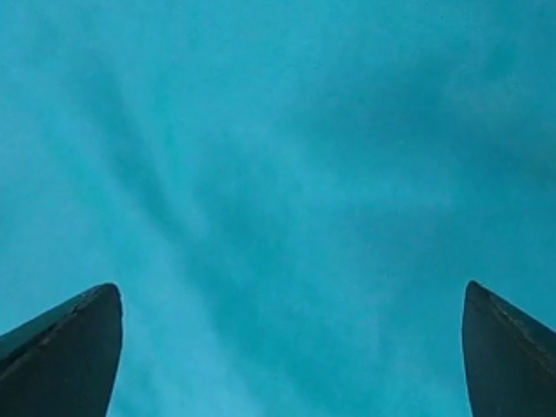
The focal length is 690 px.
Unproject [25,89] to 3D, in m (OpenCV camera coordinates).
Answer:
(-0.086, -0.041, 0.238)

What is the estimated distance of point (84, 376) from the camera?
4.98 inches

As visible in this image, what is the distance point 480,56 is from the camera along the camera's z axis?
0.188m

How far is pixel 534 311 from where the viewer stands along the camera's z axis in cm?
20.8

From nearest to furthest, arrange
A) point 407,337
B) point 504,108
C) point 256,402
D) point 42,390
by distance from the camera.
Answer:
1. point 42,390
2. point 504,108
3. point 407,337
4. point 256,402

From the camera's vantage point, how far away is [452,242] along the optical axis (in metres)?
0.209

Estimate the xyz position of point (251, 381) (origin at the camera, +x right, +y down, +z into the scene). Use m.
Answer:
(-0.010, 0.064, 0.251)

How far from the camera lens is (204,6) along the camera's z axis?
0.208 metres

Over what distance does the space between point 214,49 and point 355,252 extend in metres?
0.078

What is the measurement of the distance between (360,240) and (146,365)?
0.335ft

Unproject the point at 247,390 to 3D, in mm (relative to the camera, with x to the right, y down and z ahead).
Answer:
(-11, 67, 253)

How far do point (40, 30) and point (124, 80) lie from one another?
0.107 feet

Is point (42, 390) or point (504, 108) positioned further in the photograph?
point (504, 108)

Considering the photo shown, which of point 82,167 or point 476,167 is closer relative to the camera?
point 476,167

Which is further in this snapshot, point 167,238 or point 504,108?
point 167,238

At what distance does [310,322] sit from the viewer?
0.235 m

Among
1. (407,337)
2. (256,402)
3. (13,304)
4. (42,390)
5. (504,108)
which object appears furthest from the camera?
(13,304)

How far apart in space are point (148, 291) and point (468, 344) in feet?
0.460

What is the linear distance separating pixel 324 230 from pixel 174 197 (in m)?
0.053

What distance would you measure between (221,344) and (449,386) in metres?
0.082

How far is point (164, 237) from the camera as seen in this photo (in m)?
0.241

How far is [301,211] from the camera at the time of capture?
0.726ft

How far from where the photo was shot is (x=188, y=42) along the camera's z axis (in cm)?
21.3
